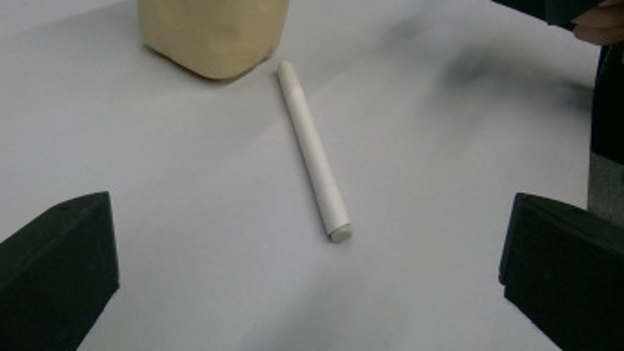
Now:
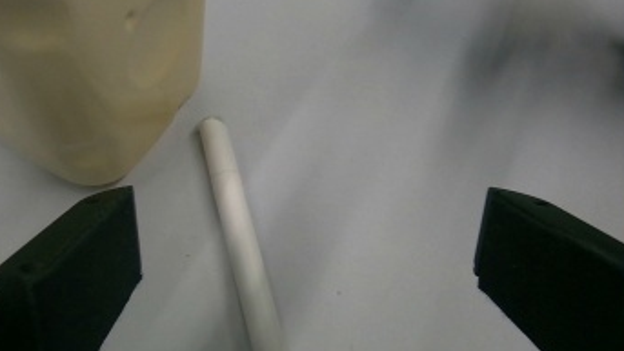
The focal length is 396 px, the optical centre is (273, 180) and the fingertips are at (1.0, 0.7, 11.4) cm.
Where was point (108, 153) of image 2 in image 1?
[231, 45]
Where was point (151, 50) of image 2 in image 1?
out of view
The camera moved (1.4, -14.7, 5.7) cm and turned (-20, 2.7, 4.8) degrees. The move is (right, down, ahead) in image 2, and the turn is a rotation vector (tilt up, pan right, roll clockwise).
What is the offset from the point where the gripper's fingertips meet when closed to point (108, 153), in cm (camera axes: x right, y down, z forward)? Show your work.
Same point in image 1: (231, 45)
Lens distortion: small
Corrected for the turn = (231, 45) rotated by (20, -2.7, -4.8) degrees = (180, -134)
Parallax in y = -134 - 153 = -287 px
Pixels from centre = -134 - 180 = -314 px
Depth = (focal length × move down - pixels from centre × move ahead) / parallax = (396 × (-14.7) - (-314) × 5.7) / (-287) = (-5821.2 - (-1789.8)) / (-287) = -4031.4 / (-287) = 14.0 cm
Right of the camera = (x - centre x) × depth / focal length = (108 - 273) × 14.0 / 396 = -5.8 cm
Down from the camera = (y - centre y) × depth / focal length = (153 - 180) × 14.0 / 396 = -1.0 cm
Offset = (right, down, depth) - fingertips = (-5.8, -1.0, 14.0) - (1.0, 0.7, 11.4) = (-6.8, -1.7, 2.6) cm
Between the fingers? no
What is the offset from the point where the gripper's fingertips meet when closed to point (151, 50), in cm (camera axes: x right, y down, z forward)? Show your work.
Same point in image 1: out of view, so can't triangulate
Depth ≈ 12.7 cm
Right of the camera = (x - centre x) × depth / focal length = (151 - 273) × 12.7 / 396 = -3.9 cm
Down from the camera = (y - centre y) × depth / focal length = (50 - 180) × 12.7 / 396 = -4.2 cm
Offset = (right, down, depth) - fingertips = (-3.9, -4.2, 12.7) - (1.0, 0.7, 11.4) = (-4.9, -4.9, 1.3) cm
Between the fingers? no
